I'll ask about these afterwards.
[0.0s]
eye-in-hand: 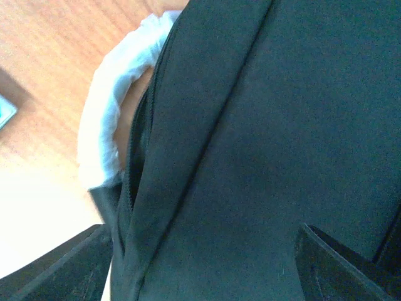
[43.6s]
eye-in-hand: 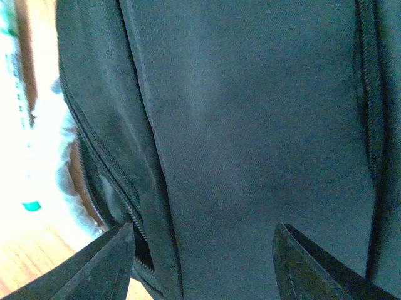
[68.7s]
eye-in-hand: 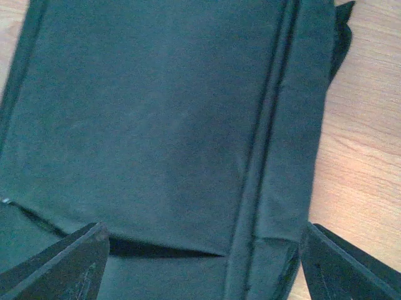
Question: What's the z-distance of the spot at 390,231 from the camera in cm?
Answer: 23.8cm

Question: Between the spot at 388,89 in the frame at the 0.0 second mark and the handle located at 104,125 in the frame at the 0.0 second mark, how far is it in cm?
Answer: 16.2cm

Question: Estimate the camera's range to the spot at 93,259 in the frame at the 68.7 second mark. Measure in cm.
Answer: 8.3cm

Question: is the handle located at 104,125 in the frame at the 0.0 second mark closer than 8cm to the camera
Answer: no

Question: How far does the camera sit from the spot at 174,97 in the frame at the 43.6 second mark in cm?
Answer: 11.5cm

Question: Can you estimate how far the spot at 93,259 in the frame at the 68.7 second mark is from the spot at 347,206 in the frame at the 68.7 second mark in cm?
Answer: 25.1cm

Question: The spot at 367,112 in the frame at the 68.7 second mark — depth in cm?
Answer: 26.5cm

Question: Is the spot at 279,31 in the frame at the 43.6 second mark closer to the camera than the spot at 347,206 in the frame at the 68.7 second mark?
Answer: yes

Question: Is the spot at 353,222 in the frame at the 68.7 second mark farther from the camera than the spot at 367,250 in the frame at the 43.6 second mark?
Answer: yes

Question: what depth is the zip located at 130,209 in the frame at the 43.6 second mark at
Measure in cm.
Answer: 12.3cm

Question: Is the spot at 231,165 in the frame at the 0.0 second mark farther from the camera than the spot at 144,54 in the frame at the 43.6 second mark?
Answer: yes

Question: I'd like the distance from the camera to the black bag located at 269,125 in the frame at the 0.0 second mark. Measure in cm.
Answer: 13.6cm

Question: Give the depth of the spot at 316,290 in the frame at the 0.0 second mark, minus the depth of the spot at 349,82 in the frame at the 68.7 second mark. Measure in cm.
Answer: -19.5cm

